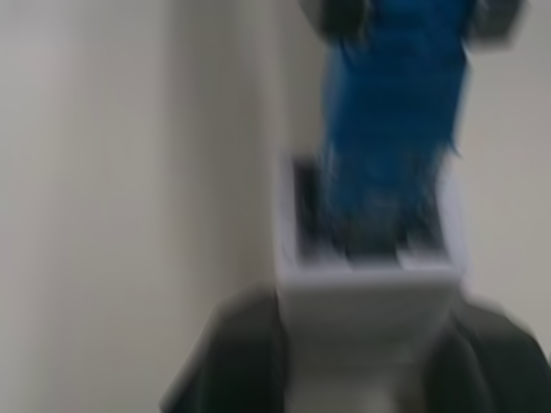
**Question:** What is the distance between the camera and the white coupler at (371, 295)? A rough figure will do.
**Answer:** ~3 in.

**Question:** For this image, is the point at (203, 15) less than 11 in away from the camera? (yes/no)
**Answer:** Yes.

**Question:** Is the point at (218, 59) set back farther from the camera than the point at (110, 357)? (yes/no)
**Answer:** Yes.

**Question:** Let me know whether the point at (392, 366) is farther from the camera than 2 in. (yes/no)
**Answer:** Yes.

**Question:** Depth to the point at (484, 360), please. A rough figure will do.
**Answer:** ~3 in.

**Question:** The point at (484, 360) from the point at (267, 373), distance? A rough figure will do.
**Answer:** ~1 in.

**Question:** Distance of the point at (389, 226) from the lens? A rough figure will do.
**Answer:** ~3 in.

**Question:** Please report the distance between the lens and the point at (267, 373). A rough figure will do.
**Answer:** ~3 in.

